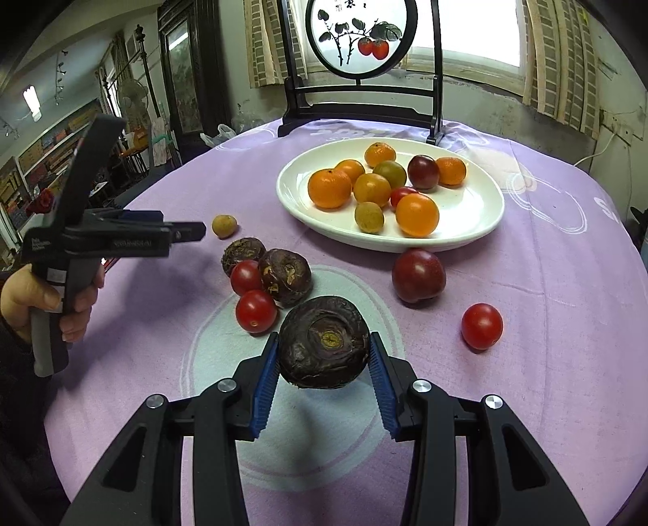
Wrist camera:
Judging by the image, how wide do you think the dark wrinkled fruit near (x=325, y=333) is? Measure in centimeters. About 4.1 centimeters
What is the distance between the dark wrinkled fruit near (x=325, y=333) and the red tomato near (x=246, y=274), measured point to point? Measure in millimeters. About 96 millimeters
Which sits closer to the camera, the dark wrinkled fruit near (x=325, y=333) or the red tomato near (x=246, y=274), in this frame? The dark wrinkled fruit
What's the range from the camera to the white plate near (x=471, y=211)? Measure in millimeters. About 236 millimeters
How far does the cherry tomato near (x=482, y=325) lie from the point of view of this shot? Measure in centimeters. About 13.4 centimeters
